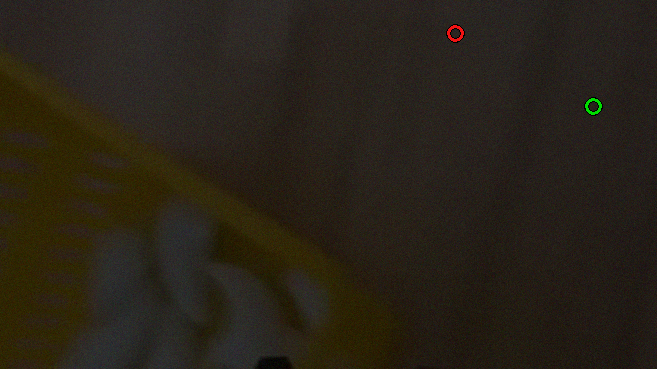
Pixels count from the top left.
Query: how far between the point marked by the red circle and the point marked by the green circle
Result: About 3.6 centimeters
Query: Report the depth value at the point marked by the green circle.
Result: About 16.7 centimeters
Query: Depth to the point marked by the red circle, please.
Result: About 18.5 centimeters
